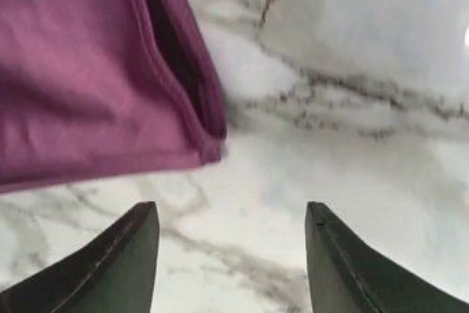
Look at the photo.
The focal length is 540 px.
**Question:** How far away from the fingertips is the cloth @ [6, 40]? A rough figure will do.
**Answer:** Around 11 cm to the cloth @ [6, 40].

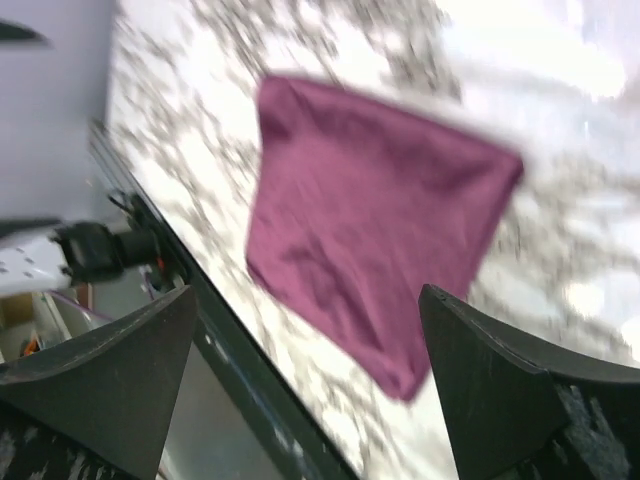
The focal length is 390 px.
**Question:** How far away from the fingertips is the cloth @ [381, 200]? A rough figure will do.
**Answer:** Around 20 cm to the cloth @ [381, 200].

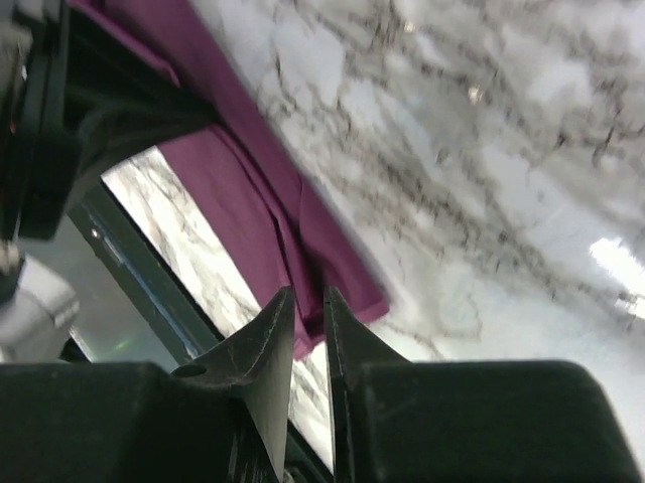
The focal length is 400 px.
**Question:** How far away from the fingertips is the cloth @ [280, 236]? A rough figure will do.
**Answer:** Around 9 cm to the cloth @ [280, 236].

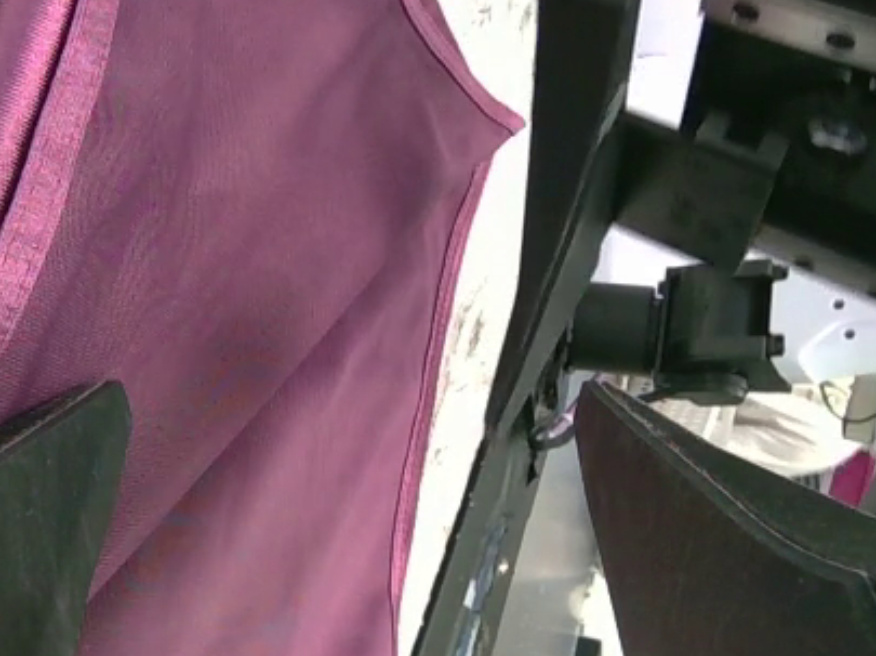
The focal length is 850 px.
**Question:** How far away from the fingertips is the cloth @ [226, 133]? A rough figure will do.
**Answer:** Around 7 cm to the cloth @ [226, 133].

